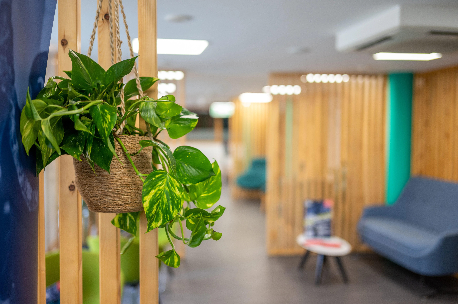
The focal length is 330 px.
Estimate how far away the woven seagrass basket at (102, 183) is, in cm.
99.6
